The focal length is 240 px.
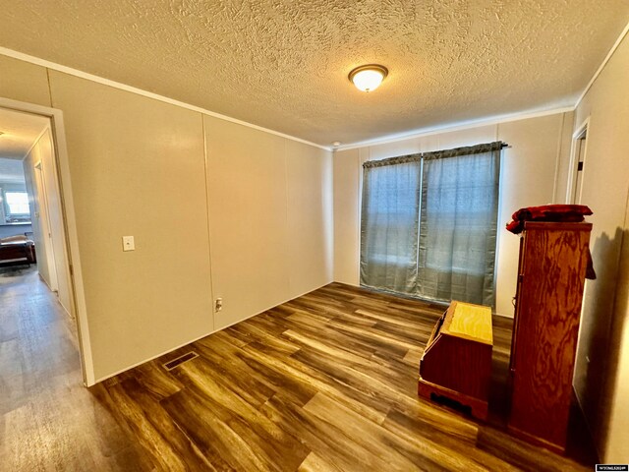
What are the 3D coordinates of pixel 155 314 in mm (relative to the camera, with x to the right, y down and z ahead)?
(-1502, 739, 2311)

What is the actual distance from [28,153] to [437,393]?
6.56 metres

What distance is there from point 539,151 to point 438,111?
4.04ft

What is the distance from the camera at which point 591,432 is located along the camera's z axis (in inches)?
58.5

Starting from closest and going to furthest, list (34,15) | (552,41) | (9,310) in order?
(34,15) → (552,41) → (9,310)

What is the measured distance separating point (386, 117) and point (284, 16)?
1.84 meters

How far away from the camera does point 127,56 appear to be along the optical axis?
1655mm

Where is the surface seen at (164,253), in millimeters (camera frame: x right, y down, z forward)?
(-1436, 165, 2340)

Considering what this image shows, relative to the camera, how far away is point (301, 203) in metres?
3.84

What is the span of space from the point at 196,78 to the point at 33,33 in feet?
2.84

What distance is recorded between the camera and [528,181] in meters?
2.83

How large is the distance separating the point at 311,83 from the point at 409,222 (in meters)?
2.39

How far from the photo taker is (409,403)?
5.80 feet

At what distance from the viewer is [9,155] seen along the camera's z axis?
166 inches

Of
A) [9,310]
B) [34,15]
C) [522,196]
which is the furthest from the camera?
[9,310]

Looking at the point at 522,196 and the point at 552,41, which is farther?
the point at 522,196

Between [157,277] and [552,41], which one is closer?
[552,41]

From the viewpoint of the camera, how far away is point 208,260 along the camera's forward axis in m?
2.69

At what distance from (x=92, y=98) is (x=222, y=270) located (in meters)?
1.86

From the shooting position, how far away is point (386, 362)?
225cm

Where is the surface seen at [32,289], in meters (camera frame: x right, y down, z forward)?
(-4.94, 0.94, 4.29)

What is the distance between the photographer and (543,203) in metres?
2.78

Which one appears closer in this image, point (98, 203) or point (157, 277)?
point (98, 203)
